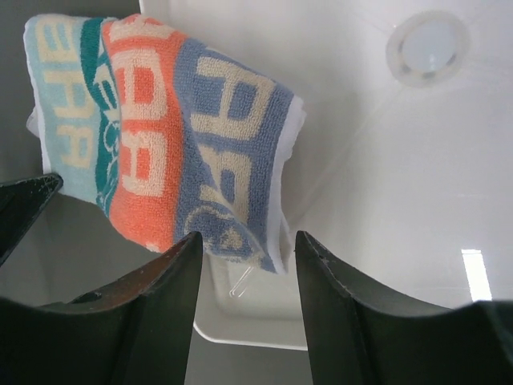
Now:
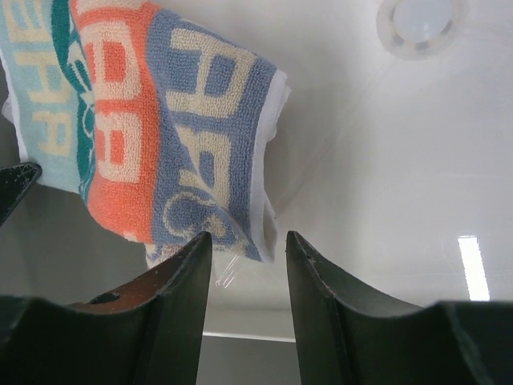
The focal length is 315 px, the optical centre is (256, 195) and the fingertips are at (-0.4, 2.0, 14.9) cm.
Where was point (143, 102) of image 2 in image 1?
[169, 122]
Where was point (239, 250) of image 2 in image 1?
[254, 262]
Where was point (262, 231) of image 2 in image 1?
[278, 244]
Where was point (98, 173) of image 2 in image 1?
[122, 187]
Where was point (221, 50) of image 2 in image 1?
[243, 77]
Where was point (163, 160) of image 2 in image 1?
[185, 176]
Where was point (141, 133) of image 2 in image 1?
[166, 151]
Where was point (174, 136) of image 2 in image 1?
[196, 154]
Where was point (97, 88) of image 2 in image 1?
[126, 109]
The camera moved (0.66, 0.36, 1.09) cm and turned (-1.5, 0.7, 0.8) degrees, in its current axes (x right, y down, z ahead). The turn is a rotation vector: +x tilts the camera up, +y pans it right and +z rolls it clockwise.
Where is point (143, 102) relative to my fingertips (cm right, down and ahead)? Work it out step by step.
In image 1: (169, 122)
Lens distortion: small
Corrected for the turn = (169, 122) rotated by (1.5, -0.7, -0.8) degrees = (163, 114)
Disparity in x = 163 − 143 = 20 px
Pixels from centre = 163 − 256 = -93 px
Depth = (focal length × move right − pixels from centre × move ahead) / disparity = (315 × 0.66 − (-93) × 1.09) / 20 = (207.9 − (-101.37)) / 20 = 309.27 / 20 = 15.5 cm
Right of the camera = (x − centre x) × depth / focal length = (143 − 256) × 15.5 / 315 = -5.6 cm
Down from the camera = (y − centre y) × depth / focal length = (102 − 195) × 15.5 / 315 = -4.6 cm
From the fingertips = (right, down, depth) − fingertips = (-5.6, -4.6, 15.5) − (-0.4, 2.0, 14.9) = (-5.2, -6.6, 0.6) cm
If I closed now, would that point be between the fingertips? no
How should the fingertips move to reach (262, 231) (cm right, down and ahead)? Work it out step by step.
In image 1: (278, 244)
Lens distortion: small
Corrected for the turn = (278, 244) rotated by (1.5, -0.7, -0.8) degrees = (275, 235)
Disparity in x = 275 − 262 = 13 px
Pixels from centre = 275 − 256 = 19 px
Depth = (focal length × move right − pixels from centre × move ahead) / disparity = (315 × 0.66 − 19 × 1.09) / 13 = (207.9 − 20.71) / 13 = 187.19 / 13 = 14.4 cm
Right of the camera = (x − centre x) × depth / focal length = (262 − 256) × 14.4 / 315 = 0.3 cm
Down from the camera = (y − centre y) × depth / focal length = (231 − 195) × 14.4 / 315 = 1.6 cm
From the fingertips = (right, down, depth) − fingertips = (0.3, 1.6, 14.4) − (-0.4, 2.0, 14.9) = (0.7, -0.4, -0.5) cm
If I closed now, would that point be between the fingertips? yes
